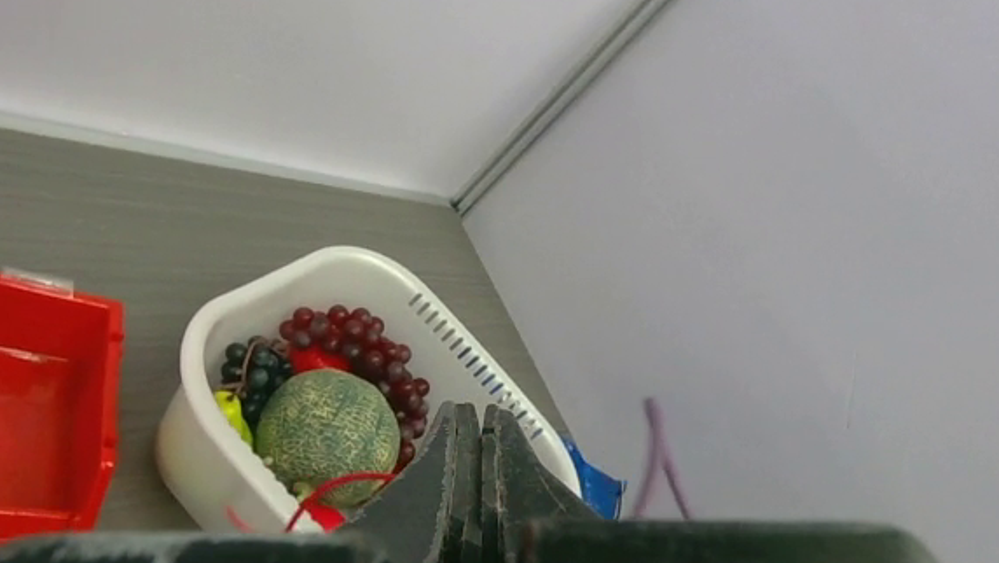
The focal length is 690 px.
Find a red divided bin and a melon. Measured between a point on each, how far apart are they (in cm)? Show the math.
Red divided bin: at (25, 350), depth ≈ 52.4 cm
Melon: at (327, 425), depth ≈ 54.0 cm
Difference in the image plane ≈ 23.9 cm
Depth difference = 54.0 - 52.4 = 1.6 cm
Total distance = √(difference in the image plane² + depth difference²) = √(23.9² + 1.6²) = 24.0 cm
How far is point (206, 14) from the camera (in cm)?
66.5
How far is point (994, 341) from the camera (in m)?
0.68
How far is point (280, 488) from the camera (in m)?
0.45
